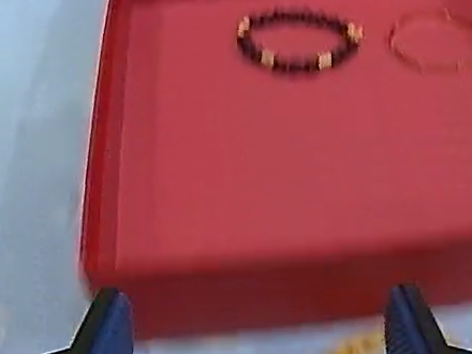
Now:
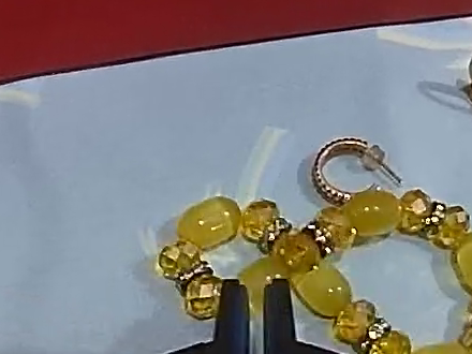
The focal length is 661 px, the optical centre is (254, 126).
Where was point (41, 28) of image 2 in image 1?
[260, 313]
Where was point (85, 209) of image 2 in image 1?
out of view
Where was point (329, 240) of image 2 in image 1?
out of view
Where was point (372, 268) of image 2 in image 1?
out of view
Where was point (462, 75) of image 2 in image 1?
out of view
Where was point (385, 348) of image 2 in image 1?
out of view
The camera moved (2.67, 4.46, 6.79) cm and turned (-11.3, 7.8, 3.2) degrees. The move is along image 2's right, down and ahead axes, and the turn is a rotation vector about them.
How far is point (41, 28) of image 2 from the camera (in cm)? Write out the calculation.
Match in image 1: (260, 313)
Lens distortion: too large to triangulate
Estimated depth ~ 15.6 cm
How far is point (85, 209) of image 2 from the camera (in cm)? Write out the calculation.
Match in image 1: out of view, so can't triangulate
Estimated depth ~ 14.8 cm
